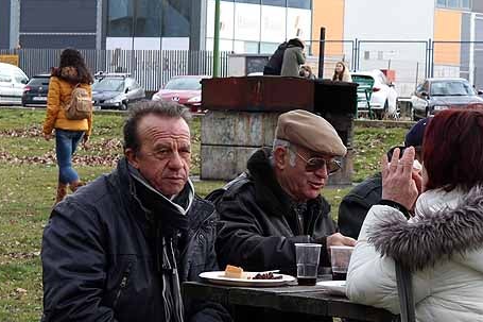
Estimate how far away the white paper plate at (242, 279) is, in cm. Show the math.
Edge pixels: (199, 278), (296, 279)
Physical size: about 31.3 cm
Size in the image = sqrt((296 - 199)^2 + (279 - 278)^2) = 97 px
Focal length: about 1430 px
Depth = focal length * physical size / size in the image = 1430 * 31.3 / 97 = 461.4 cm
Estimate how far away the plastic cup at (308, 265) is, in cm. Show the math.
Edge pixels: (308, 242), (308, 284)
Physical size: about 13.9 cm
Size in the image = 284 - 242 = 42 px
Depth = focal length * physical size / size in the image = 1430 * 13.9 / 42 = 473.3 cm
